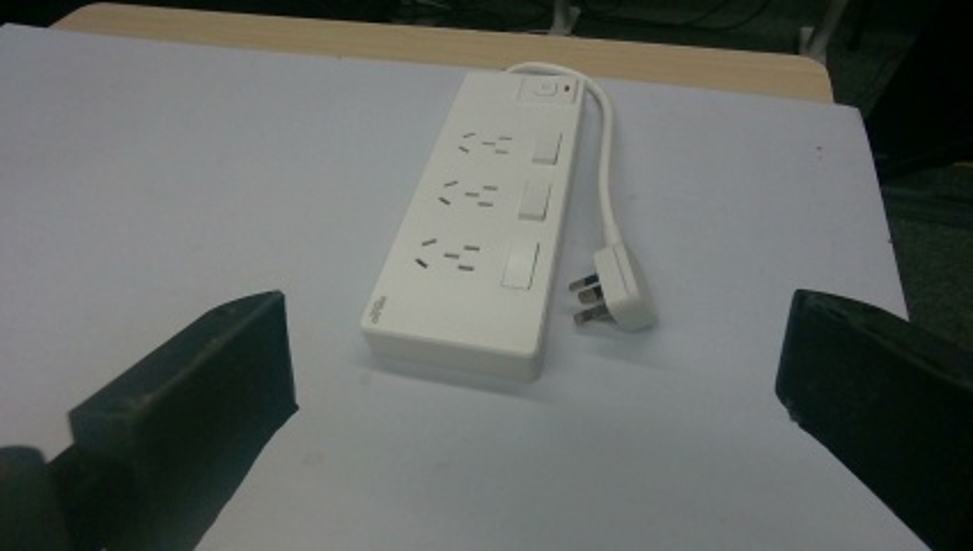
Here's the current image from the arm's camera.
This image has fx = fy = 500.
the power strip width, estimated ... 8.4 cm.
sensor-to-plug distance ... 22.6 cm.
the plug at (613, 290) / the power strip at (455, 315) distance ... 7.3 cm.
